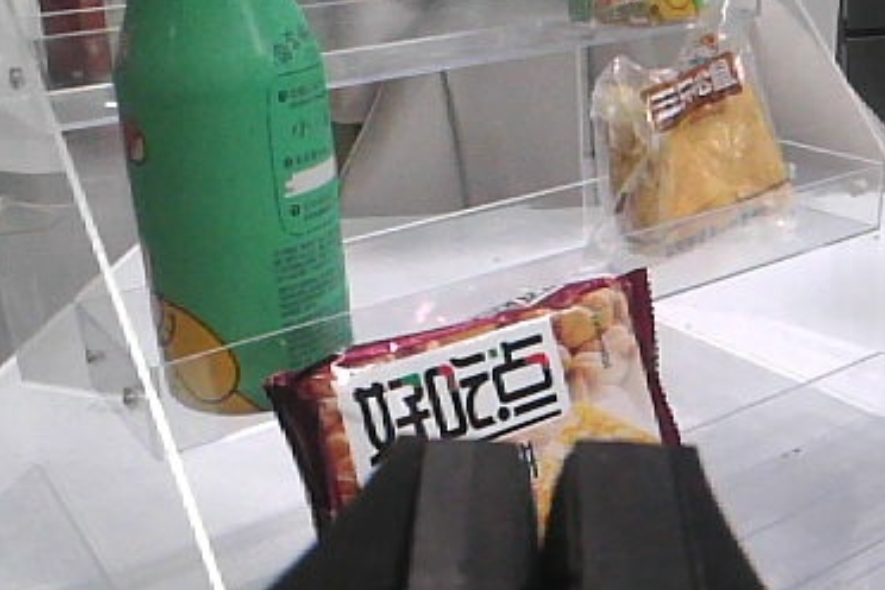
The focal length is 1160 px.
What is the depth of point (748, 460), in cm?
54.1
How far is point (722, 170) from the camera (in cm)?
50.5
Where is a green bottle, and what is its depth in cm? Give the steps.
Pixel: (220, 60)
Opposite edges: (118, 90), (320, 59)
Apparent size = √((320 - 118)² + (90 - 59)²) = 204 px
Physical size ≈ 6.2 cm
Distance = focal length × physical size / apparent size = 1160 × 6.2 / 204 = 35.3 cm
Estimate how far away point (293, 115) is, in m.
0.364
